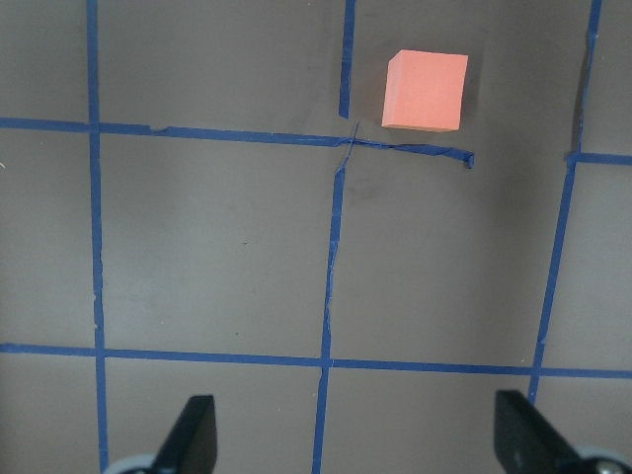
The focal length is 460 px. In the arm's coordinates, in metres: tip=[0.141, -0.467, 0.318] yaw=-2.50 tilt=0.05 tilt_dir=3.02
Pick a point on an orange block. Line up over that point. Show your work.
Orange block: at (425, 81)
Going straight down, the gripper lands at: (321, 252)
Gap right in the picture: about 0.089 m
Gap up in the picture: about 0.156 m
Picture right, in the arm's axes = (cos(yaw), sin(yaw)) = (cos(-2.50), sin(-2.50)) = (-0.801, -0.598)
Picture up, in the arm's axes = (-sin(yaw), cos(yaw)) = (0.598, -0.801)
Move = gap right * picture right + gap up * picture up = 0.089 * (-0.801, -0.598) + 0.156 * (0.598, -0.801) = (0.022, -0.178) m
Target = tip + move = (0.141, -0.467) + (0.022, -0.178) = (0.163, -0.645) m
Length of the move = sqrt(0.022^2 + (-0.178)^2) = 0.179 m
Lined up to begin with (within 0.02 m)? 0.179 >= 0.02, so no
